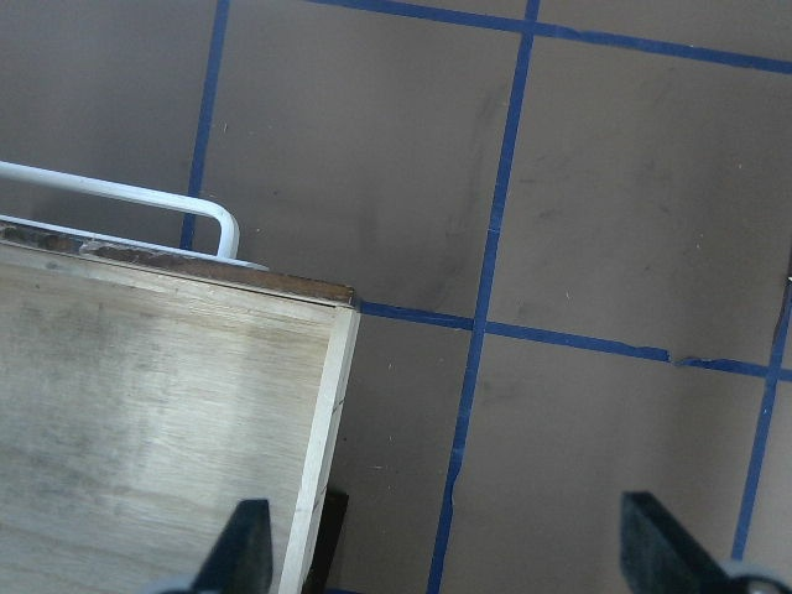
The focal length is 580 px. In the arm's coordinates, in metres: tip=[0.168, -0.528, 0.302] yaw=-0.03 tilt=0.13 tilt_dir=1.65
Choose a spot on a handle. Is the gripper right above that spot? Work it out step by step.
Handle: pixel (15, 172)
Where the gripper would land: (422, 377)
Error right in the image ≈ -0.227 m
Error up in the image ≈ 0.137 m
Image right, in the arm's axes = (cos(yaw), sin(yaw)) = (cos(-0.03), sin(-0.03)) = (1.000, -0.030)
Image up, in the arm's axes = (-sin(yaw), cos(yaw)) = (0.030, 1.000)
Move = error right * image right + error up * image up = -0.227 * (1.000, -0.030) + 0.137 * (0.030, 1.000) = (-0.223, 0.144) m
Target = tip + move = (0.168, -0.528) + (-0.223, 0.144) = (-0.055, -0.384) m
Distance to move = sqrt((-0.223)^2 + 0.144^2) = 0.265 m
Lined up (within 0.02 m)? 0.265 >= 0.02, so no
